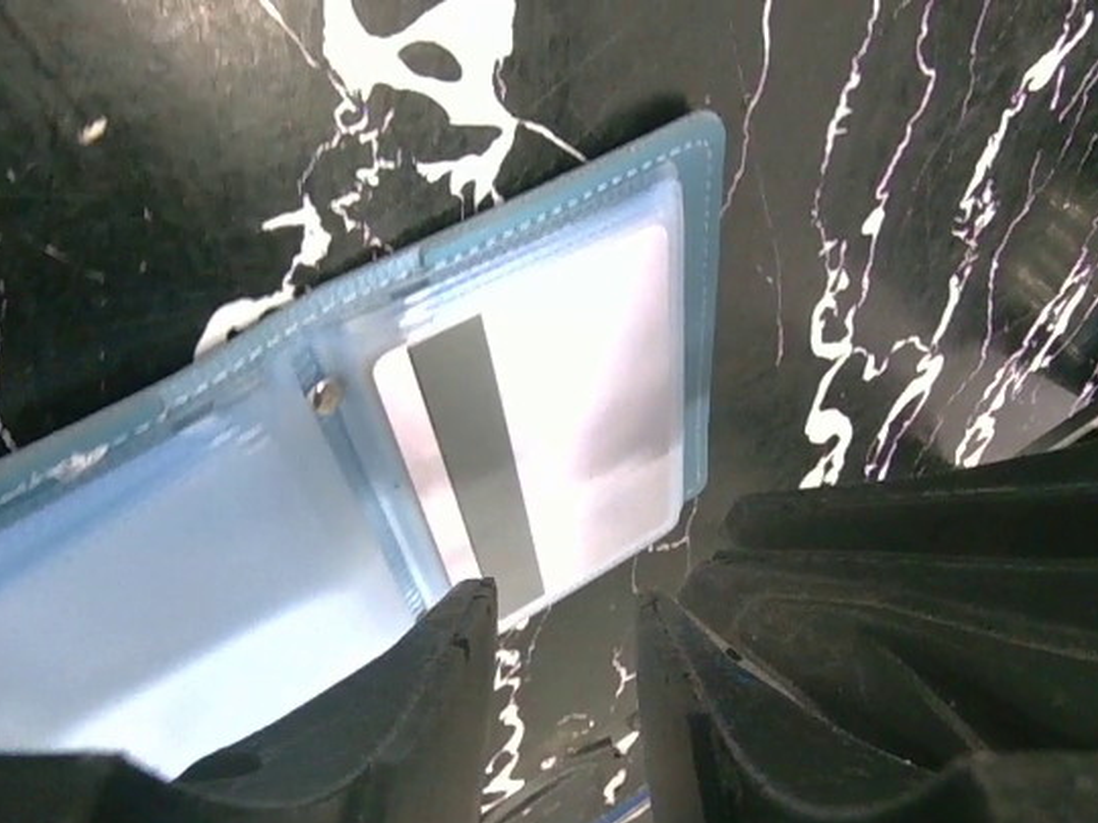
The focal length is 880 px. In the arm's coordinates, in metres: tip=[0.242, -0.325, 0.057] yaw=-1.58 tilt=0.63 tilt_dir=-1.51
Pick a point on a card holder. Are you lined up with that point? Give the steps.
Card holder: at (442, 431)
Where the gripper would land if lowered vertically: (465, 493)
Offset right in the picture: about -0.002 m
Offset up in the picture: about 0.016 m
Picture right, in the arm's axes = (cos(yaw), sin(yaw)) = (cos(-1.58), sin(-1.58)) = (-0.009, -1.000)
Picture up, in the arm's axes = (-sin(yaw), cos(yaw)) = (1.000, -0.009)
Move = offset right * picture right + offset up * picture up = -0.002 * (-0.009, -1.000) + 0.016 * (1.000, -0.009) = (0.016, 0.002) m
New position = tip + move = (0.242, -0.325) + (0.016, 0.002) = (0.258, -0.323) m
Length of the move = sqrt(0.016^2 + 0.002^2) = 0.016 m
Lined up (within 0.02 m)? 0.016 < 0.02, so yes
